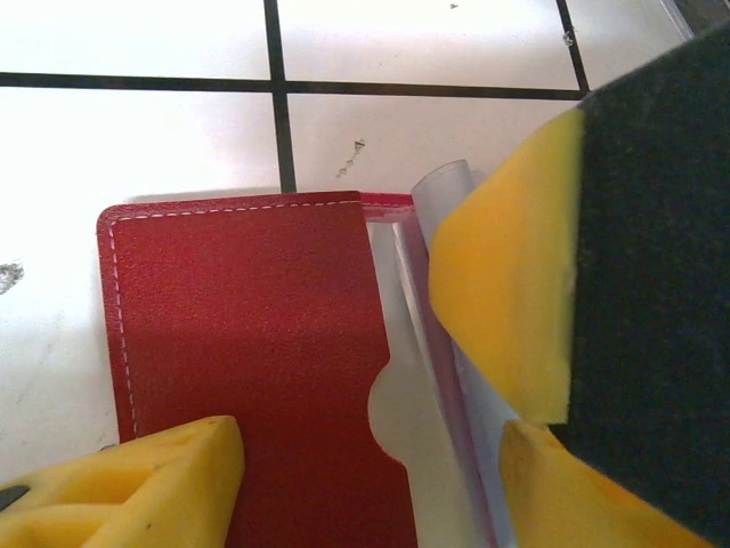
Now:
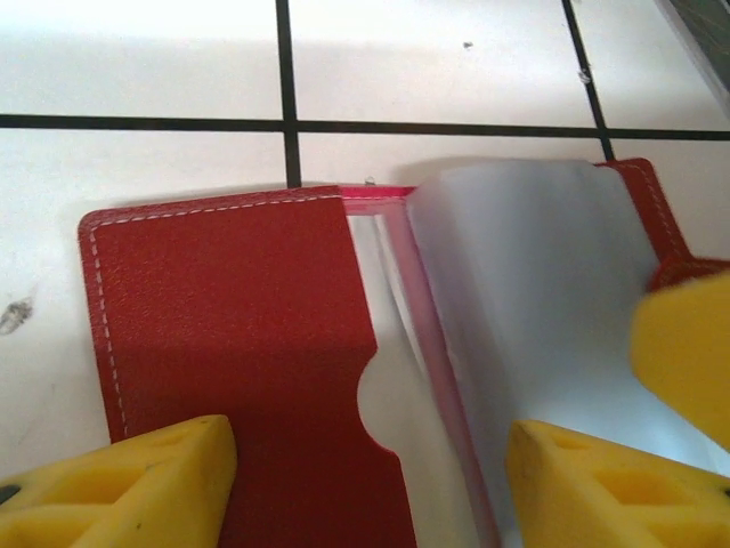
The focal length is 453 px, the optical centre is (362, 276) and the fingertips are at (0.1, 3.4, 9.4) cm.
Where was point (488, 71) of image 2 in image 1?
[474, 31]
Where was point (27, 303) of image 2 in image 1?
[18, 264]
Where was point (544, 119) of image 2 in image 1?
[531, 81]
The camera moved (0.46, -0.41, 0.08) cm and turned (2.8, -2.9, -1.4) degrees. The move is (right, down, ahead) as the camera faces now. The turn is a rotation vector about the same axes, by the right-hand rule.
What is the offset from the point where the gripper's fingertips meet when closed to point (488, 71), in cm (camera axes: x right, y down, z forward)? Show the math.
Match in image 1: (474, 31)
Lens distortion: small
With the camera's turn undone = (474, 31) rotated by (-2.8, 2.9, 1.4) degrees = (501, 59)
Parallax in x = 501 - 488 = 13 px
Pixels from centre = 501 - 362 = 139 px
Depth = (focal length * move right - pixels from centre * move ahead) / parallax = (453 * 0.46 - 139 * 0.08) / 13 = (208.38 - 11.12) / 13 = 197.26 / 13 = 15.2 cm
Right of the camera = (x - centre x) * depth / focal length = (488 - 362) * 15.2 / 453 = 4.2 cm
Down from the camera = (y - centre y) * depth / focal length = (71 - 276) * 15.2 / 453 = -6.9 cm
From the fingertips = (right, down, depth) - fingertips = (4.2, -6.9, 15.2) - (0.1, 3.4, 9.4) = (4.1, -10.3, 5.8) cm
Between the fingers? no
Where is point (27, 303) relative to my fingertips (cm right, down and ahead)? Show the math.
Match in image 1: (18, 264)
Lens distortion: small
With the camera's turn undone = (18, 264) rotated by (-2.8, 2.9, 1.4) degrees = (53, 278)
Parallax in x = 53 - 27 = 26 px
Pixels from centre = 53 - 362 = -309 px
Depth = (focal length * move right - pixels from centre * move ahead) / parallax = (453 * 0.46 - (-309) * 0.08) / 26 = (208.38 - (-24.72)) / 26 = 233.1 / 26 = 9.0 cm
Right of the camera = (x - centre x) * depth / focal length = (27 - 362) * 9.0 / 453 = -6.7 cm
Down from the camera = (y - centre y) * depth / focal length = (303 - 276) * 9.0 / 453 = 0.5 cm
From the fingertips = (right, down, depth) - fingertips = (-6.7, 0.5, 9.0) - (0.1, 3.4, 9.4) = (-6.8, -2.9, -0.4) cm
Between the fingers? no
